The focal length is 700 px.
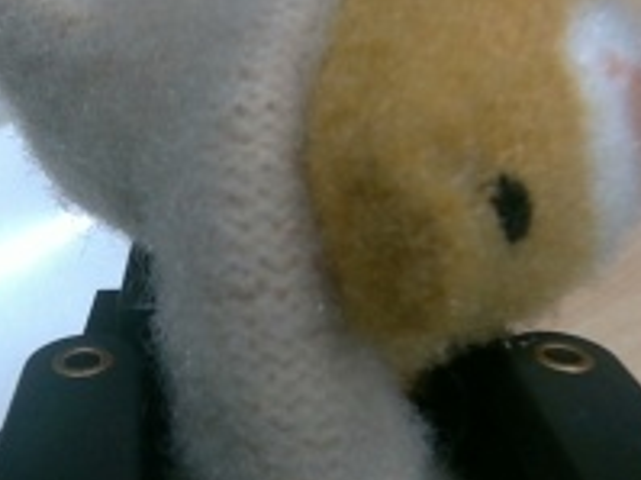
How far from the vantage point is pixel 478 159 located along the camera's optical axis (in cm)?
7.2

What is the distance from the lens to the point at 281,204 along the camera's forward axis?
72 millimetres

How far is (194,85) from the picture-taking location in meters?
0.08

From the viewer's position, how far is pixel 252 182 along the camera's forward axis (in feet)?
0.23

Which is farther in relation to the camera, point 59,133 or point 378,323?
point 59,133

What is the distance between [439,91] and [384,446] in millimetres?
37

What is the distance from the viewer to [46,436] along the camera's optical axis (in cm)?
6.3

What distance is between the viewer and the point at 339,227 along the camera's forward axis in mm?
73

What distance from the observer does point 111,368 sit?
7.6 cm

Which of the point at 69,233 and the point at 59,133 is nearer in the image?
the point at 59,133

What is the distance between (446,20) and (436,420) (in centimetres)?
4.6

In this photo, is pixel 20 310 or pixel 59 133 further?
pixel 20 310

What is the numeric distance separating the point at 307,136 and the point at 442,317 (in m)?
0.02

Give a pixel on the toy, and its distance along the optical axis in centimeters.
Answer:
[307,207], 7.3 centimeters

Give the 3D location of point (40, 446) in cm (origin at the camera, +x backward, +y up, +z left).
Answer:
(-6.1, -1.9, 2.6)

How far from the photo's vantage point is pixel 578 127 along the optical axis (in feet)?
0.25

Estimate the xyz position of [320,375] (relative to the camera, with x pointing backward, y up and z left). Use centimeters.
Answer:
(-7.2, -1.4, 0.0)
